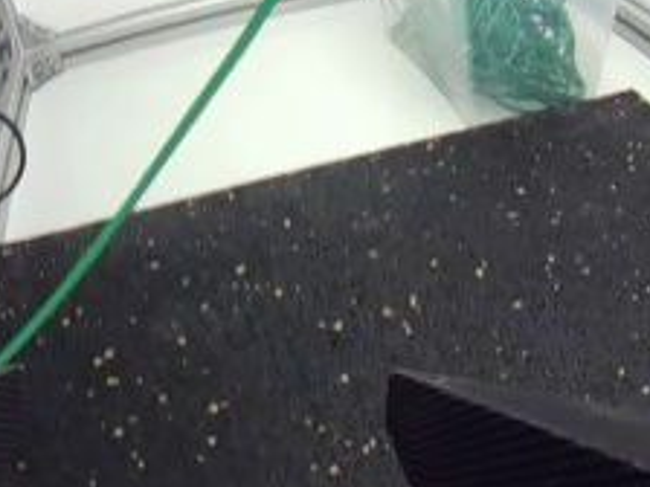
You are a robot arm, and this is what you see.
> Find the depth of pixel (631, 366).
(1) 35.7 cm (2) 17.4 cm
1
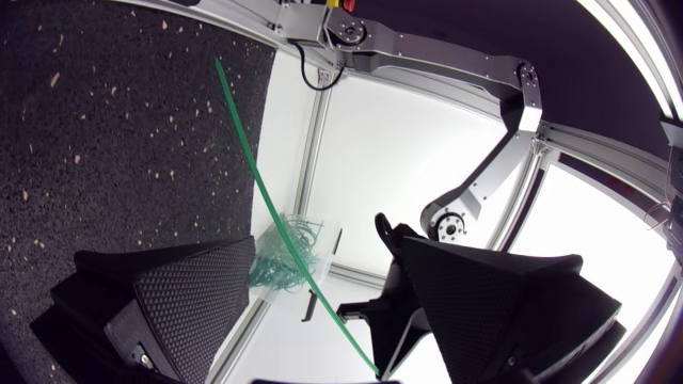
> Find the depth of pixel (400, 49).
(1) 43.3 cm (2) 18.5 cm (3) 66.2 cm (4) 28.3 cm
4
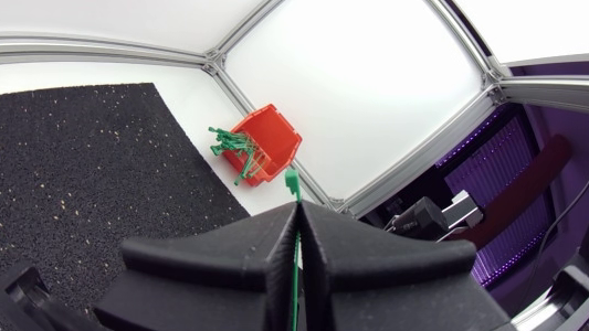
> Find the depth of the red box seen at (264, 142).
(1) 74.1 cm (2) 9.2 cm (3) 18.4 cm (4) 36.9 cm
1
